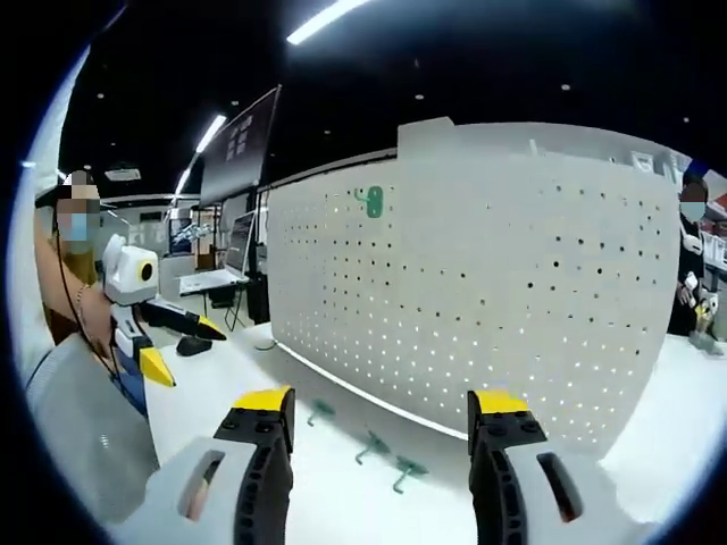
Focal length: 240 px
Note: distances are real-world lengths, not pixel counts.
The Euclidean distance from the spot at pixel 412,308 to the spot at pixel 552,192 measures 8.6 inches.
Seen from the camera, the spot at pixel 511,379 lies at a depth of 9.1 inches.
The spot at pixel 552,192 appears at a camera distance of 7.3 inches.
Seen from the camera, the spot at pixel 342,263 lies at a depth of 14.6 inches.
